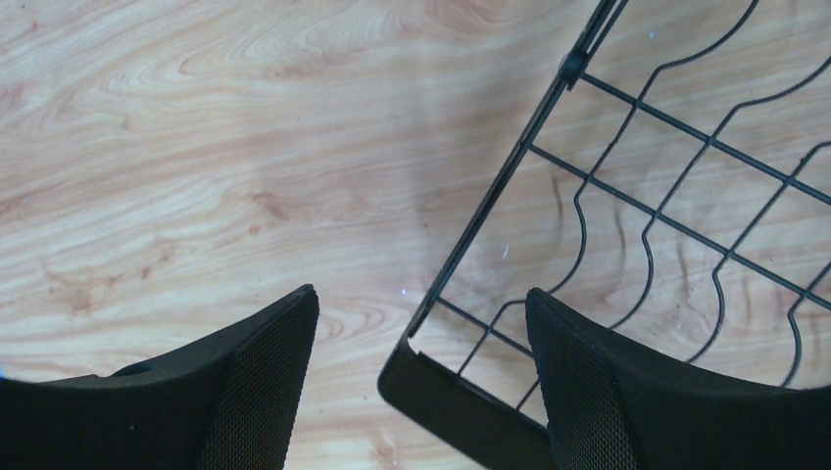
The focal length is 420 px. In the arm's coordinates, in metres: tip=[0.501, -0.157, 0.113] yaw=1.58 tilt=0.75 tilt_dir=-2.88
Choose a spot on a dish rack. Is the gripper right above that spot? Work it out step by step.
Dish rack: at (480, 423)
Spot straight below the gripper: (460, 250)
Gap right in the image ≈ 0.019 m
Gap up in the image ≈ -0.071 m
Image right, in the arm's axes = (cos(yaw), sin(yaw)) = (cos(1.58), sin(1.58)) = (-0.009, 1.000)
Image up, in the arm's axes = (-sin(yaw), cos(yaw)) = (-1.000, -0.009)
Move = gap right × image right + gap up × image up = 0.019 × (-0.009, 1.000) + (-0.071) × (-1.000, -0.009) = (0.071, 0.020) m
Target = tip + move = (0.501, -0.157) + (0.071, 0.020) = (0.572, -0.137) m
Length of the move = √(0.071² + 0.020²) = 0.074 m
Lined up (within 0.02 m)? 0.074 ≥ 0.02, so no
